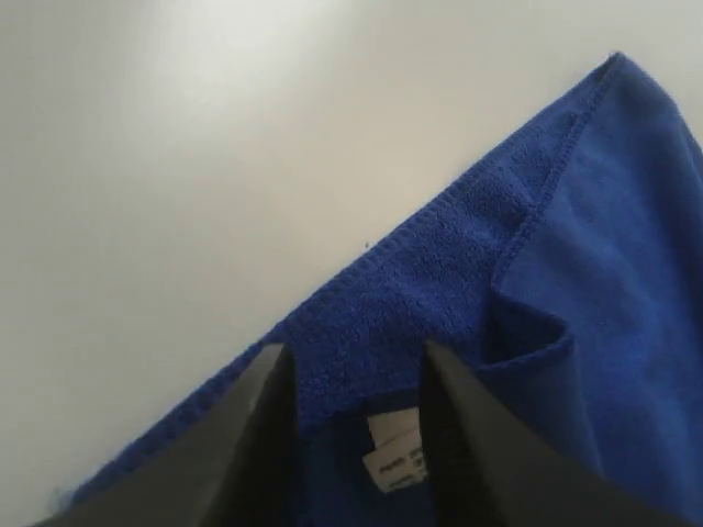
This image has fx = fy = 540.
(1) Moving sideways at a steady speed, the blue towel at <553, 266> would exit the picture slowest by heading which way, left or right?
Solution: Left.
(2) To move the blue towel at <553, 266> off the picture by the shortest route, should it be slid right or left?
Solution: Right.
